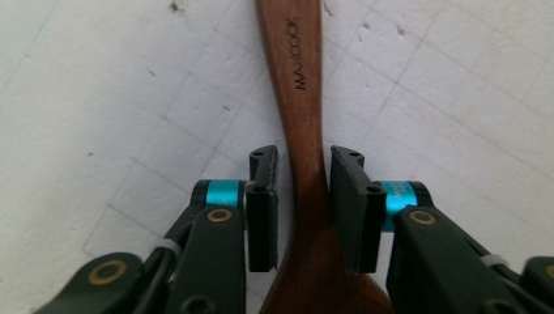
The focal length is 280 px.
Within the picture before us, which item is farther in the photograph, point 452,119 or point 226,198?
point 452,119

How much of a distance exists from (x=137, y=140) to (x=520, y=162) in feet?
0.500

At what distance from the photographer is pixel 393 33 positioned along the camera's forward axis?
0.112 metres

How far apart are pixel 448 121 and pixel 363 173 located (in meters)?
0.059

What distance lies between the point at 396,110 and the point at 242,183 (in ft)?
0.231

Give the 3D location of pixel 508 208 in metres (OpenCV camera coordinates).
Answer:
(0.093, 0.021, 0.113)

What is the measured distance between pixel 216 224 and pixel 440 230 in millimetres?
50

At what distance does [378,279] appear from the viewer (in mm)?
96

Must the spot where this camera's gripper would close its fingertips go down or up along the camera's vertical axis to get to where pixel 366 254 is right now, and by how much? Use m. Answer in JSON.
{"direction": "down", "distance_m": 0.017}

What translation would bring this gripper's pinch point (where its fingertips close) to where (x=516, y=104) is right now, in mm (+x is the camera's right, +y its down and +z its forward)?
(87, -29, 0)

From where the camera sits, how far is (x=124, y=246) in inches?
4.27

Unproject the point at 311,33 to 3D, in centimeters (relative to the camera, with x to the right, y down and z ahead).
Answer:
(1.1, -4.0, 9.3)

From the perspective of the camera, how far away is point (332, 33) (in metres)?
0.112

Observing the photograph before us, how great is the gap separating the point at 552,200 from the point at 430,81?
6.9 centimetres

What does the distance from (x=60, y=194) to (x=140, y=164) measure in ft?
0.107

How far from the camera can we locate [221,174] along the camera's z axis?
0.360 ft

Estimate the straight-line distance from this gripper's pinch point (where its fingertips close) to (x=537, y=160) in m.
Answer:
0.096

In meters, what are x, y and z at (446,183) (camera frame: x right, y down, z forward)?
(0.067, 0.011, 0.112)

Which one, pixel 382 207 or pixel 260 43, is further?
pixel 260 43

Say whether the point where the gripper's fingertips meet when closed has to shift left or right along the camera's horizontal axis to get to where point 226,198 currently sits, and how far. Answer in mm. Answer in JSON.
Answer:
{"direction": "left", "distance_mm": 23}

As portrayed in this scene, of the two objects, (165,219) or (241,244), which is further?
(165,219)

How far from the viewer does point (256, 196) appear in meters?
0.068

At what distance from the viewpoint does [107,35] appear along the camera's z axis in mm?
109

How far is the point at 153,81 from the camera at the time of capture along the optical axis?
0.359 ft

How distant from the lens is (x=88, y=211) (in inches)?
4.26
